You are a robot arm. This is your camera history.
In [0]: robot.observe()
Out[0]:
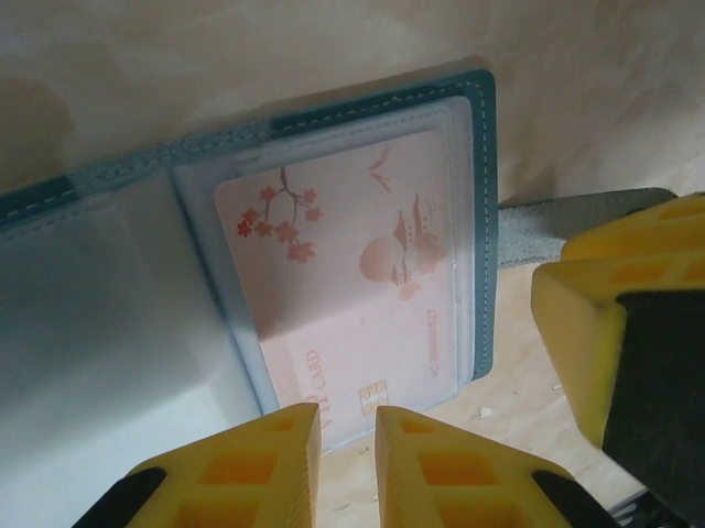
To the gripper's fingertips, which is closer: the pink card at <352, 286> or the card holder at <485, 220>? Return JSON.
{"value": "pink card"}
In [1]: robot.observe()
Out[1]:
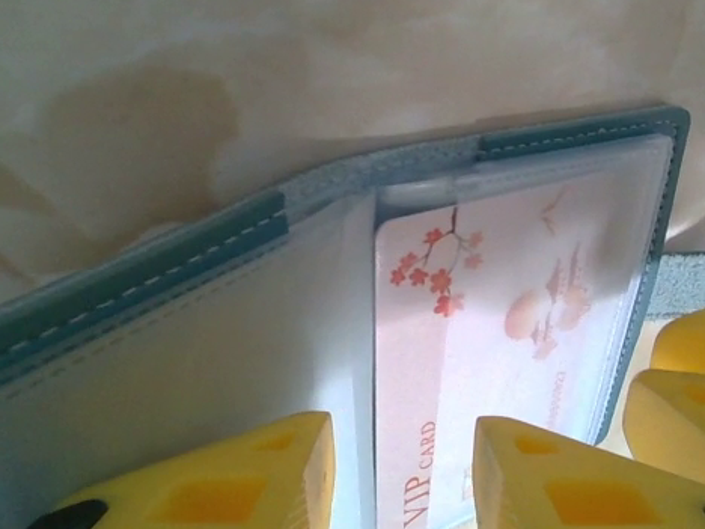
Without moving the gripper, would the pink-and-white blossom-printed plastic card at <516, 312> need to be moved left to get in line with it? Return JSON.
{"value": true}
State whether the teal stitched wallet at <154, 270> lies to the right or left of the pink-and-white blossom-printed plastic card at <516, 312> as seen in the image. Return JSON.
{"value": "left"}
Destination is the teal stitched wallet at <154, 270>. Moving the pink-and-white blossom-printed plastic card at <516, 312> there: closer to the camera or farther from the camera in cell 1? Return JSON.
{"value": "closer"}
